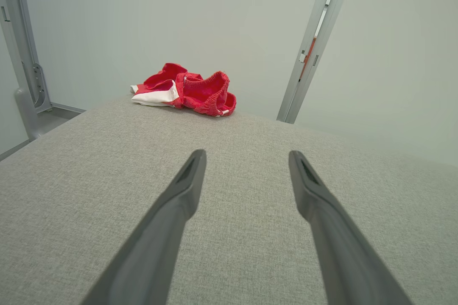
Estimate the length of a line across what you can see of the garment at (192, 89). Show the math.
Real size: about 19.2 cm
Edge pixels: (144, 81), (234, 96)
Size in the image = sqrt((234 - 144)^2 + (96 - 81)^2) = 91 px
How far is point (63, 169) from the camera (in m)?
0.238
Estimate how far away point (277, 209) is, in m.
0.247
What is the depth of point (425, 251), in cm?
23.9
